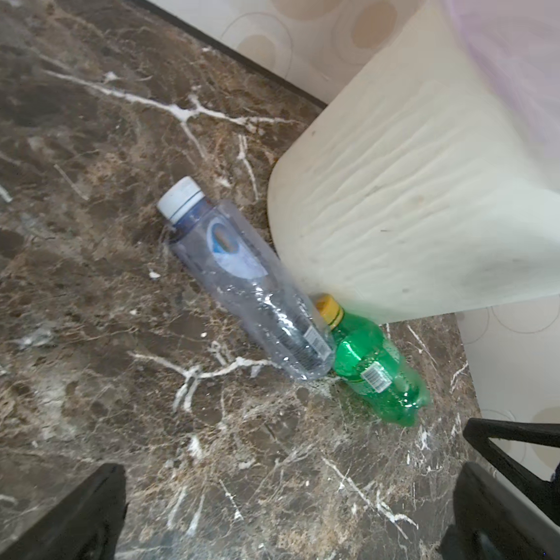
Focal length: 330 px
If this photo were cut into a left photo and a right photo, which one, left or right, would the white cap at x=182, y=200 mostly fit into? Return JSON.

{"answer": "left"}

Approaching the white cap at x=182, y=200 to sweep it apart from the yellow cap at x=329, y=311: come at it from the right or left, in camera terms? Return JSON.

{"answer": "right"}

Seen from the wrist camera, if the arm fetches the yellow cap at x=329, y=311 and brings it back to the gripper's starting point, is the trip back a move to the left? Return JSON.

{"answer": "yes"}

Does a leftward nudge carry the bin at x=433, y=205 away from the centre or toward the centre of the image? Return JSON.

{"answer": "toward the centre"}

